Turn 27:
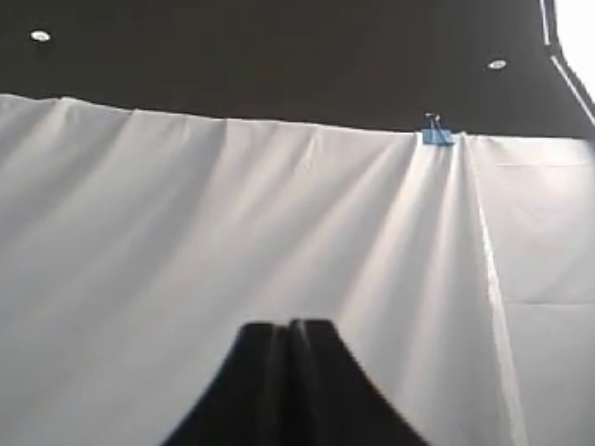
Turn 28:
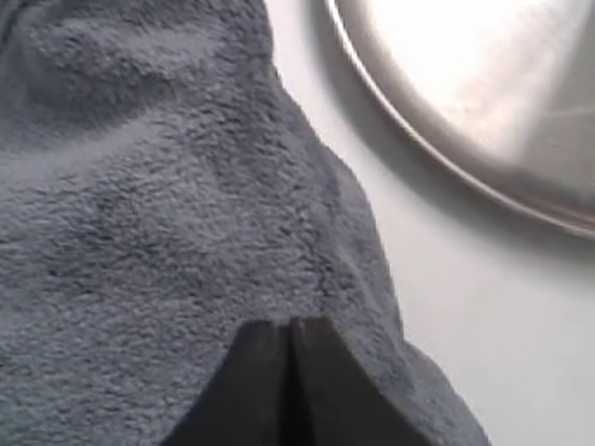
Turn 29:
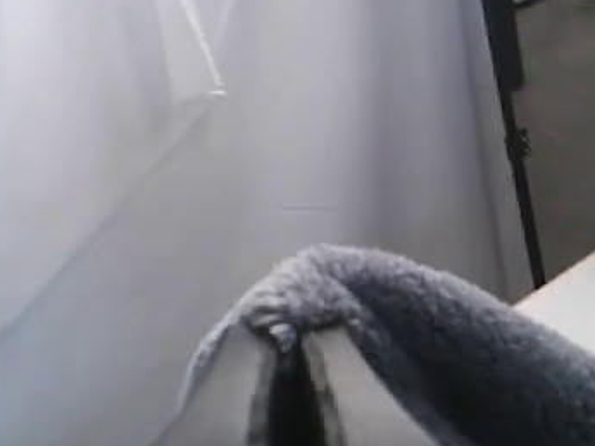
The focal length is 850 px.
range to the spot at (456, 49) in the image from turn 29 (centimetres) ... 140.2
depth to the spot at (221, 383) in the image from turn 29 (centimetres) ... 9.9
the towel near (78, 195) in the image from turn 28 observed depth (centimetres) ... 20.3
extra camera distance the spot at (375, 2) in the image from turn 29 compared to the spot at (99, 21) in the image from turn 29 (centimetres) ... 24.5
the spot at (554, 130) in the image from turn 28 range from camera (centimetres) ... 34.4
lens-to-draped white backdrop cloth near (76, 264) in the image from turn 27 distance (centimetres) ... 56.1
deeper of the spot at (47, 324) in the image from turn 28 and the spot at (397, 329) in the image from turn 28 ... spot at (397, 329) in the image from turn 28
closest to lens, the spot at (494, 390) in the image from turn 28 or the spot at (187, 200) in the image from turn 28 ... spot at (187, 200) in the image from turn 28
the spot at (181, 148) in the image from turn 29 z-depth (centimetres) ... 117.6
